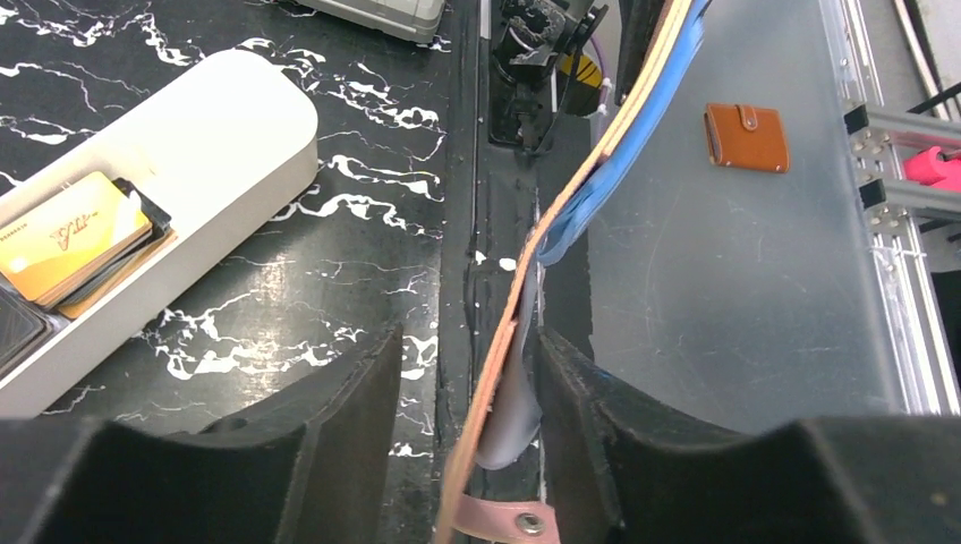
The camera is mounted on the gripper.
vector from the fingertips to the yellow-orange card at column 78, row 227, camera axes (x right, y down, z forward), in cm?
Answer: (-27.2, -5.2, 18.9)
